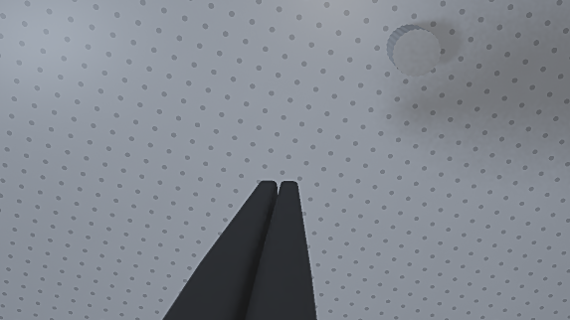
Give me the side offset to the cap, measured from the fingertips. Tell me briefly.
Close to 0.046 m right.

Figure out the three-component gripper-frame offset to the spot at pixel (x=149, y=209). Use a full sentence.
0.068 m left, 0.042 m down and 0.060 m forward to get there.

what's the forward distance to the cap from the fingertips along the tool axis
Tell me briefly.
Around 0.046 m forward.

